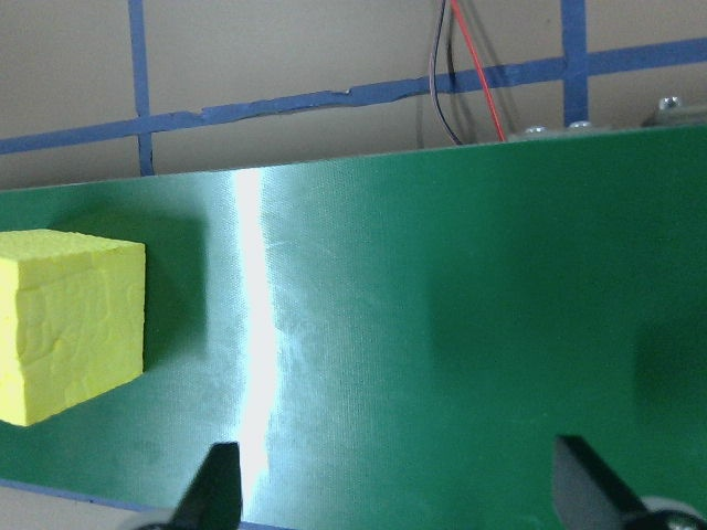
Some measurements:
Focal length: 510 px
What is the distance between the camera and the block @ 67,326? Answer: around 19.6 cm
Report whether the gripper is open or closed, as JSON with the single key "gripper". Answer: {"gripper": "open"}
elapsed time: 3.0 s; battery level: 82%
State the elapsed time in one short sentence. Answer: The elapsed time is 3.0 s.
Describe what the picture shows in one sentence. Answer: A yellow block sits at the left on a shiny green surface, with dark gripper fingers at the bottom edge and blue tape lines and thin wires on the tan surface beyond.
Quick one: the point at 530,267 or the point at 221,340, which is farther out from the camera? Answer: the point at 221,340
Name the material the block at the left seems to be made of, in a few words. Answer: Soft foam or sponge
